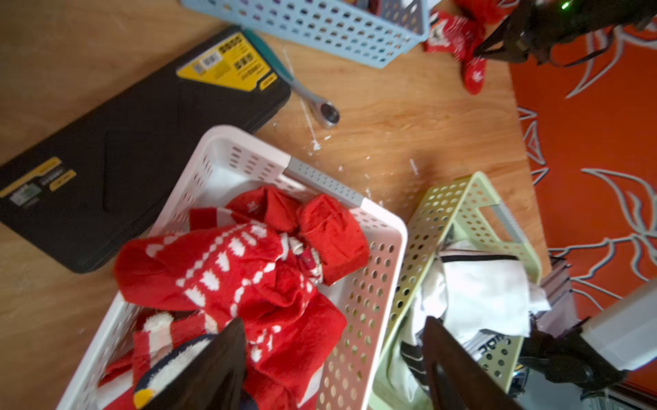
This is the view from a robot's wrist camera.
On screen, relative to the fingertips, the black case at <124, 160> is higher.
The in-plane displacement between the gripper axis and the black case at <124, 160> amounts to 175 mm to the left and 28 mm up.
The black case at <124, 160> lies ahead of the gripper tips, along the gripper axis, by 123 mm.
